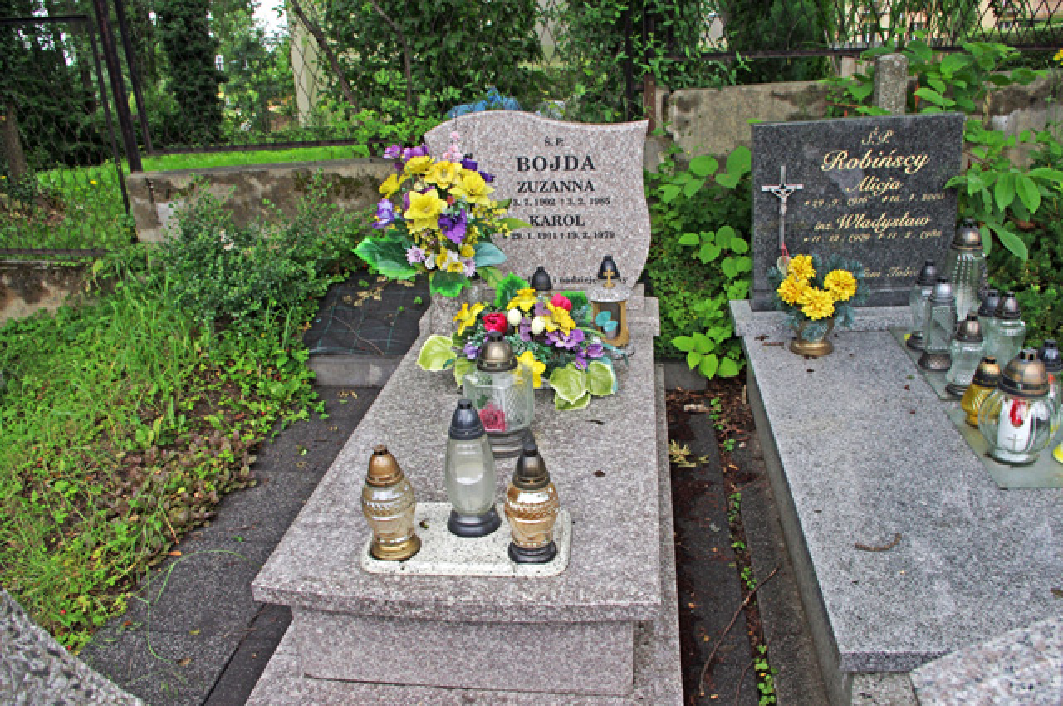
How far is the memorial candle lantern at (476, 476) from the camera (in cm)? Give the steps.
Opposite edges: (466, 398), (473, 537)
Physical size ≈ 30.0 cm
Apparent size = sqrt((473 - 466)^2 + (537 - 398)^2) = 139 px
Focal length ≈ 800 px
Distance from the camera = focal length * physical size / apparent size = 800 * 30.0 / 139 = 172.7 cm
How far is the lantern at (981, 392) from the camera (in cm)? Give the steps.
Opposite edges: (995, 359), (965, 421)
Physical size ≈ 18.8 cm
Apparent size = sqrt((995 - 965)^2 + (421 - 359)^2) = 69 px
Distance from the camera = focal length * physical size / apparent size = 800 * 18.8 / 69 = 218.0 cm
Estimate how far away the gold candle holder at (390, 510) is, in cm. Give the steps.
Opposite edges: (379, 444), (398, 561)
Physical size ≈ 25.5 cm
Apparent size = sqrt((398 - 379)^2 + (561 - 444)^2) = 119 px
Distance from the camera = focal length * physical size / apparent size = 800 * 25.5 / 119 = 171.4 cm
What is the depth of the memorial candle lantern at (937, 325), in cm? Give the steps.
Opposite edges: (945, 279), (933, 371)
Physical size ≈ 29.2 cm
Apparent size = sqrt((945 - 933)^2 + (371 - 279)^2) = 93 px
Distance from the camera = focal length * physical size / apparent size = 800 * 29.2 / 93 = 251.2 cm
